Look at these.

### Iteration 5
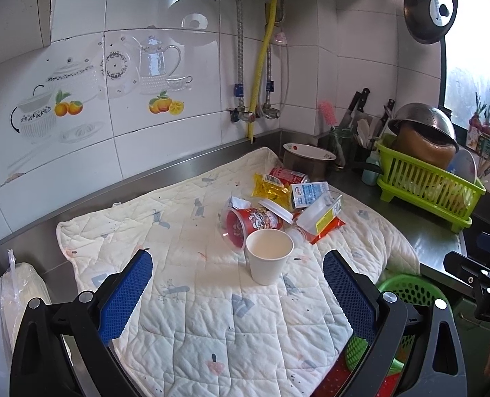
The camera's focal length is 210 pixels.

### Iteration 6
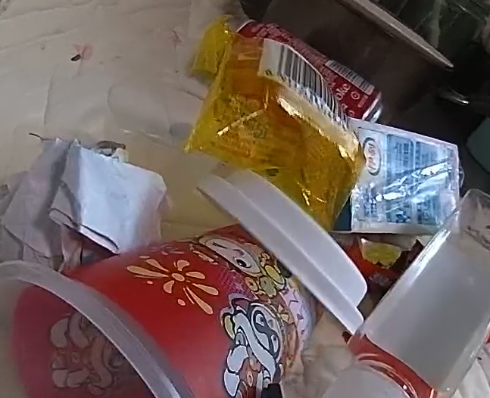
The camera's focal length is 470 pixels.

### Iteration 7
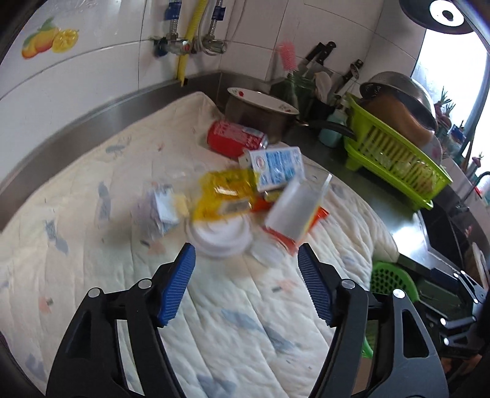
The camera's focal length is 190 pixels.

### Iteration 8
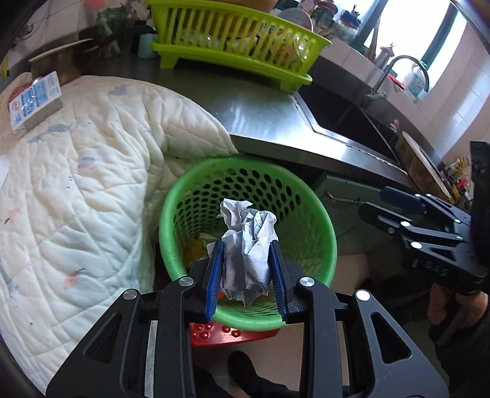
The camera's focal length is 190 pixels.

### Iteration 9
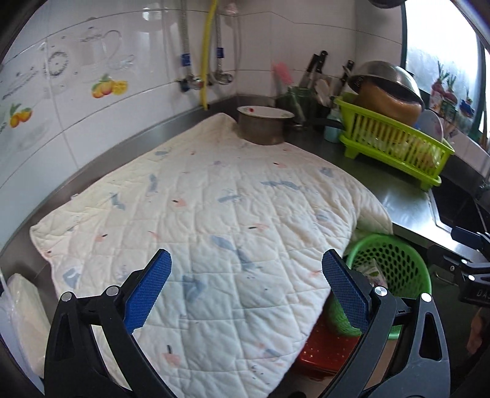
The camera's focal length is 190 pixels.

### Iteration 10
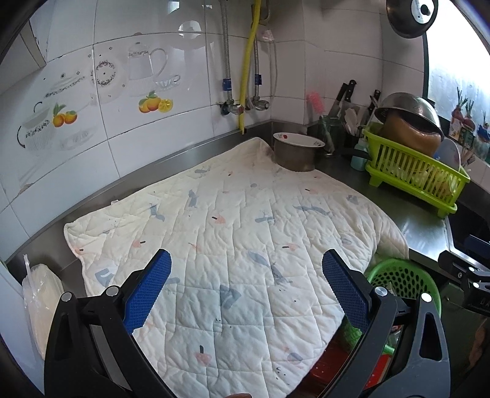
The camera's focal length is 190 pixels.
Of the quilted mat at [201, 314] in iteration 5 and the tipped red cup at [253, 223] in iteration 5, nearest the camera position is the quilted mat.
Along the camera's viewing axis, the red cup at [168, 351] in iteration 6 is 9.6 centimetres out.
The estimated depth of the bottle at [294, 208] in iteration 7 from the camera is 26.1 centimetres.
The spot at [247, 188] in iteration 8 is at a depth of 36.7 centimetres.
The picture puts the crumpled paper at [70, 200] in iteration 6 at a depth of 12.9 centimetres.
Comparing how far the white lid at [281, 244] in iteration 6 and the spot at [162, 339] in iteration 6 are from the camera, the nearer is the spot at [162, 339] in iteration 6.
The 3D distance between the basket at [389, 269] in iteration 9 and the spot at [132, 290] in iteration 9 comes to 59.5 centimetres.
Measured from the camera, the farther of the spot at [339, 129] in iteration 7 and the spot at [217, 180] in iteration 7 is the spot at [339, 129] in iteration 7.
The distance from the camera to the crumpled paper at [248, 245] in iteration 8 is 10.9 centimetres.
